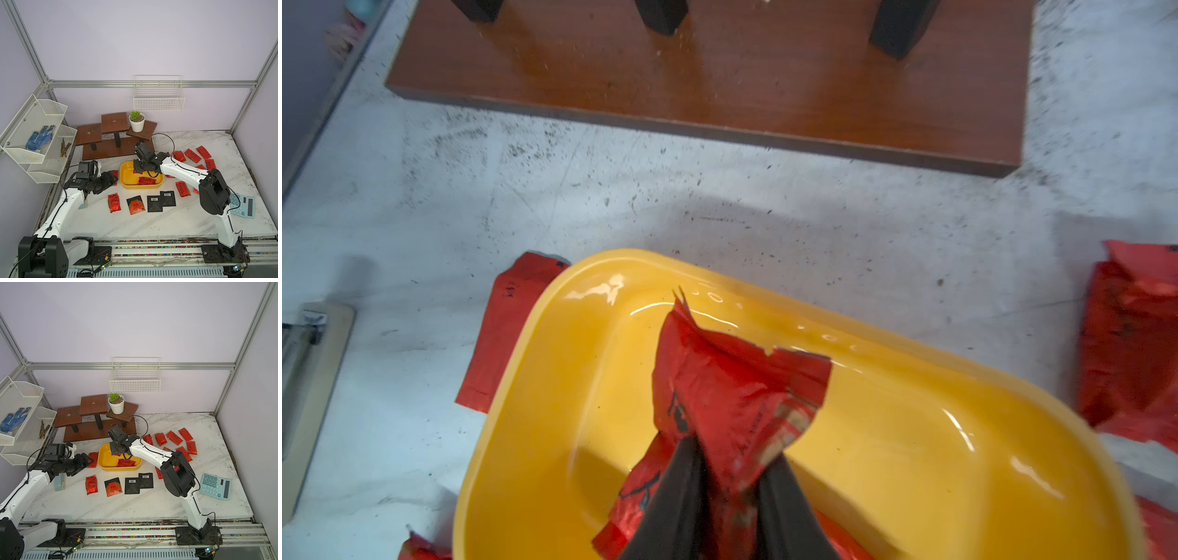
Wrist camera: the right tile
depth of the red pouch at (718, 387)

Looks like 3.3 in.

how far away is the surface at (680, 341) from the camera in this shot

Estimated at 3.8 in.

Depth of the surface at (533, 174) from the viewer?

Approximately 9.5 in.

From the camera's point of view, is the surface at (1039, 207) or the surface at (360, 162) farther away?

The surface at (360, 162) is farther.

